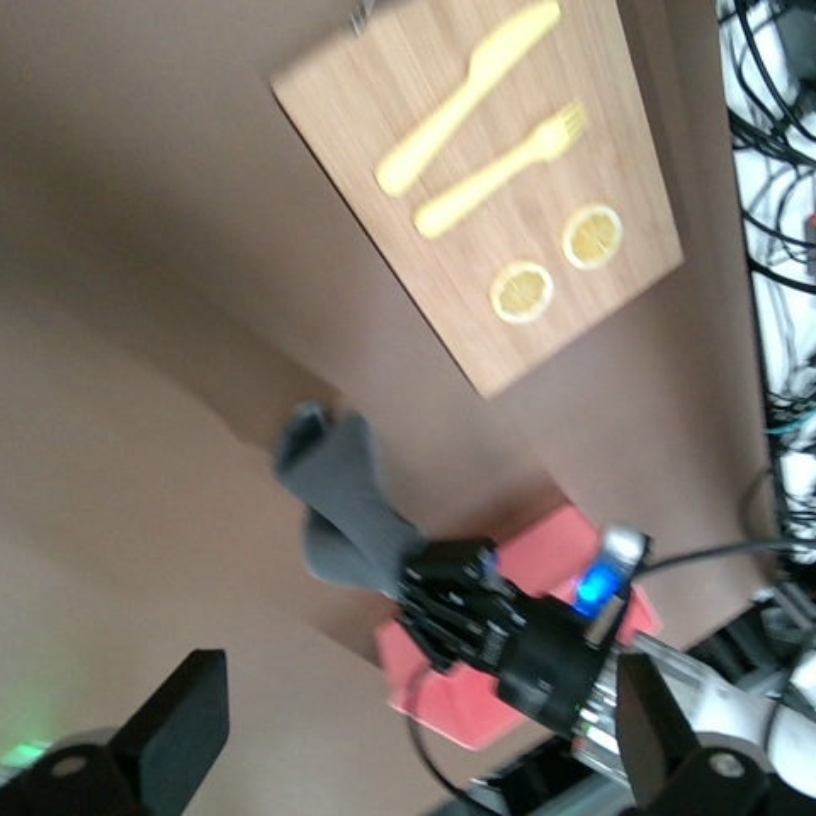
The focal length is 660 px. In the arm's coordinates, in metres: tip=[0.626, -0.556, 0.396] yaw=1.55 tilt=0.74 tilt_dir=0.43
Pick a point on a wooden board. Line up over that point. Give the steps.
Wooden board: pixel (361, 92)
Spot straight below the gripper: (225, 142)
Gap right in the picture ≈ 0.093 m
Gap up in the picture ≈ 0.022 m
Picture right, in the arm's axes = (cos(yaw), sin(yaw)) = (cos(1.55), sin(1.55)) = (0.021, 1.000)
Picture up, in the arm's axes = (-sin(yaw), cos(yaw)) = (-1.000, 0.021)
Move = gap right × picture right + gap up × picture up = 0.093 × (0.021, 1.000) + 0.022 × (-1.000, 0.021) = (-0.020, 0.093) m
Goal = tip + move = (0.626, -0.556) + (-0.020, 0.093) = (0.606, -0.463) m
Length of the move = √((-0.020)² + 0.093²) = 0.095 m
Already lined up (within 0.02 m)? 0.095 ≥ 0.02, so no
